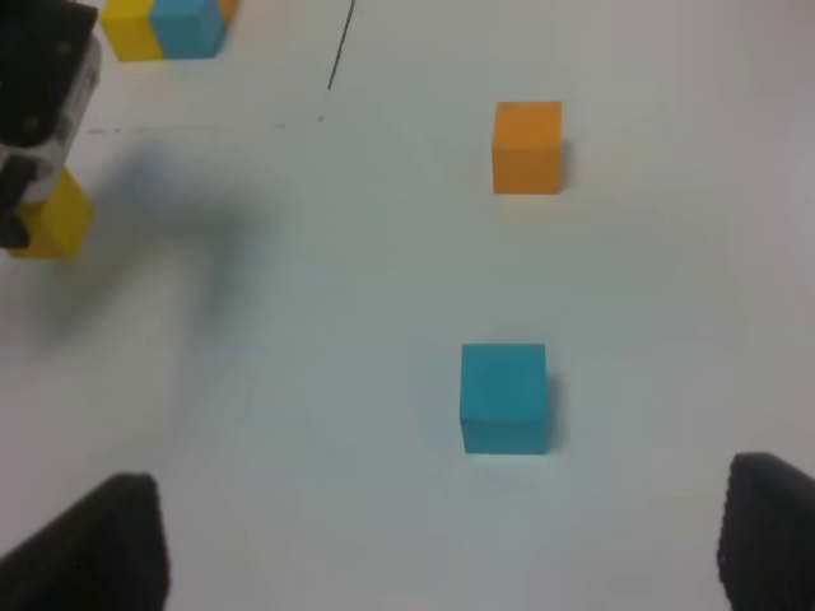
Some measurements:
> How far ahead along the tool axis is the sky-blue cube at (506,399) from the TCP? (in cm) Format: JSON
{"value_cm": 21.2}
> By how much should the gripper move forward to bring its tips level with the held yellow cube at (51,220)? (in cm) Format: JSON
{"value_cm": 29.3}
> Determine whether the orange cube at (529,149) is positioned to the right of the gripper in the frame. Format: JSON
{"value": true}
